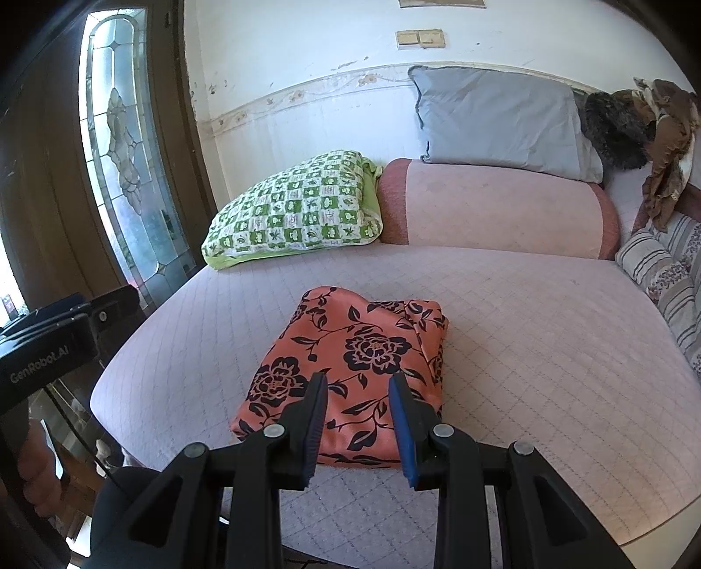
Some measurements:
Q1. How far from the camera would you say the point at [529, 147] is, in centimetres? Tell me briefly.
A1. 59.6 cm, roughly.

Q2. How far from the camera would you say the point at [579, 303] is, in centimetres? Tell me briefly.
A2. 42.0 cm, roughly.

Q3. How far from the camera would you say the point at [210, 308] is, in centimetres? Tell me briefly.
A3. 57.4 cm, roughly.

